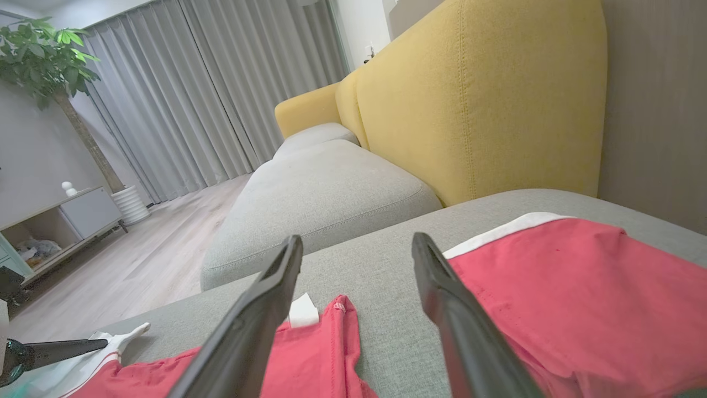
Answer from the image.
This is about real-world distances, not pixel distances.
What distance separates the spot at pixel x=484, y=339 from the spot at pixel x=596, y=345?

Approximately 12.8 centimeters.

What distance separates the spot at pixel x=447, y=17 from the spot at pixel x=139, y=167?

Approximately 408.2 centimeters.

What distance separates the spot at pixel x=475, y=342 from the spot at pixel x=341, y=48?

Approximately 375.8 centimeters.

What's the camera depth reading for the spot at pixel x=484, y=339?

Approximately 6.3 centimeters.

